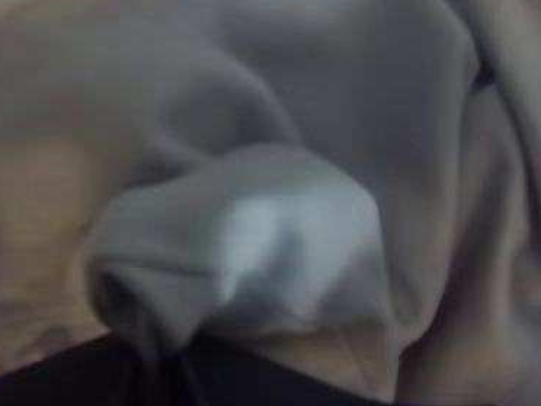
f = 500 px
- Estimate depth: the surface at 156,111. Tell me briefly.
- The surface at 156,111 is at a depth of 11.2 cm.
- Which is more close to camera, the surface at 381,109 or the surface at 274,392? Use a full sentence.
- Checking the surface at 381,109 against the surface at 274,392, the one with less depth is the surface at 274,392.
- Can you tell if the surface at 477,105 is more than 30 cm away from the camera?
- No
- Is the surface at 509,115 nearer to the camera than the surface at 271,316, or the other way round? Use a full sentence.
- Between the surface at 271,316 and the surface at 509,115, the one that comes first in depth is the surface at 271,316.
